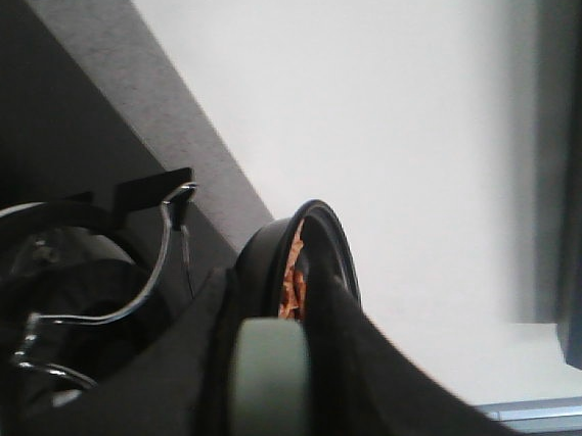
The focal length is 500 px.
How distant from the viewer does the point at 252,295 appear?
0.482ft

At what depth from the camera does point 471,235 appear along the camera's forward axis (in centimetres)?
61.2

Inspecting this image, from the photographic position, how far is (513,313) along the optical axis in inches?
30.52

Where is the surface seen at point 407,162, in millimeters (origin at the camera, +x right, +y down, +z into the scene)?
(119, -57, 514)

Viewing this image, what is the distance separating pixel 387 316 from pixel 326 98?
0.453 m

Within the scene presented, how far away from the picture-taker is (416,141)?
488 mm

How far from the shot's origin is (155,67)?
0.403 m

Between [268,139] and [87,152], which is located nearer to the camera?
[87,152]

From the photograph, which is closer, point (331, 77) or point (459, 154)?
point (331, 77)

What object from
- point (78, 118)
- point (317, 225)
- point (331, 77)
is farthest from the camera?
point (331, 77)

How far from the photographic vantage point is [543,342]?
0.858 m

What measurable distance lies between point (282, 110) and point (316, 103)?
0.108ft

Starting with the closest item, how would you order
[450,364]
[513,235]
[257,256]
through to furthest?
[257,256] → [513,235] → [450,364]

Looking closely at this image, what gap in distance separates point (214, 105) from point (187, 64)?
4.9 centimetres

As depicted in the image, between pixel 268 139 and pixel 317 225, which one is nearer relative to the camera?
pixel 317 225

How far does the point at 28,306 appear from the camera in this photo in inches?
8.23

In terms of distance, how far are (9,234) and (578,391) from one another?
3.735 ft

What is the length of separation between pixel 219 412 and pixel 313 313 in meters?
0.034

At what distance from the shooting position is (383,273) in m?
0.695

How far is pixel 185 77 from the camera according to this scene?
1.448ft

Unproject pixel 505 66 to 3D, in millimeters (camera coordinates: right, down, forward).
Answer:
(176, -124, 414)

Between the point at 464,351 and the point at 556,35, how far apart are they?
64.1 cm

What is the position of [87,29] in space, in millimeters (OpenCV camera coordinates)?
(-137, -127, 331)
